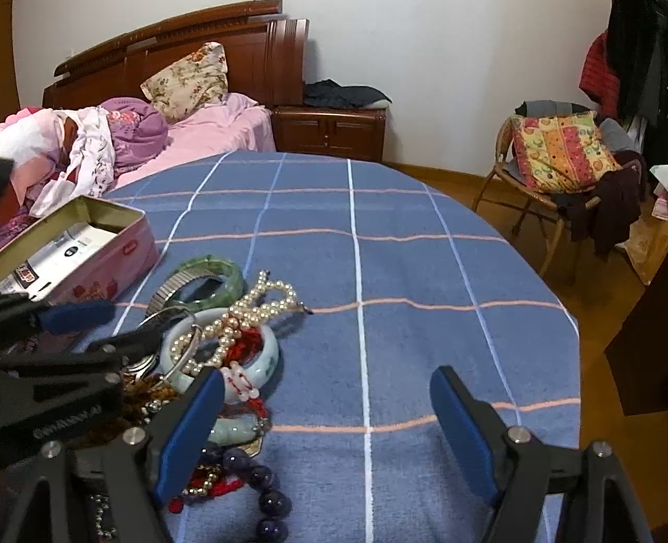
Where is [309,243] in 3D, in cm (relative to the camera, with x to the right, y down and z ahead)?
(-2.2, -2.4, 27.9)

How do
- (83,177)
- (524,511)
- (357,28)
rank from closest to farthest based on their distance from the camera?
(524,511), (83,177), (357,28)

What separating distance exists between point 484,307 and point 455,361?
0.196ft

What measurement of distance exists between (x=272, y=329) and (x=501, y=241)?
0.23 metres

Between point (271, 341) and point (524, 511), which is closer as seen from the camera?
point (524, 511)

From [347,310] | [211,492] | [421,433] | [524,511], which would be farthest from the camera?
[347,310]

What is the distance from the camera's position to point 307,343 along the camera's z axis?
202mm

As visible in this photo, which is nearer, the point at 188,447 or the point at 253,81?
the point at 188,447

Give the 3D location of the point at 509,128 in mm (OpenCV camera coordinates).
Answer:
(711, -584, 1058)

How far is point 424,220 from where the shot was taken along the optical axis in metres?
0.31

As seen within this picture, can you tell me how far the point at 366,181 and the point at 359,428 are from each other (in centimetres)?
29.1

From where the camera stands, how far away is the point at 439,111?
5.260 feet

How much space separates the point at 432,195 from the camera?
35.4 centimetres

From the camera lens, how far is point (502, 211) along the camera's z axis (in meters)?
1.59

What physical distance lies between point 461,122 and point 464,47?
0.47 m

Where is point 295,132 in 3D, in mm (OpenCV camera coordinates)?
(-179, -660, 1404)

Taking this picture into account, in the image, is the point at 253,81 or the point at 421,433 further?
the point at 253,81

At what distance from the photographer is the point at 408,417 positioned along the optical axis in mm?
160

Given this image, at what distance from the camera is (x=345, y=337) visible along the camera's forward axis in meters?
0.20

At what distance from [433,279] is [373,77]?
1684 millimetres

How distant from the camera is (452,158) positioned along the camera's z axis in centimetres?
177.5

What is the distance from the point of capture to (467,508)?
11.3 cm

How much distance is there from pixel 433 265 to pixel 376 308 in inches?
2.89
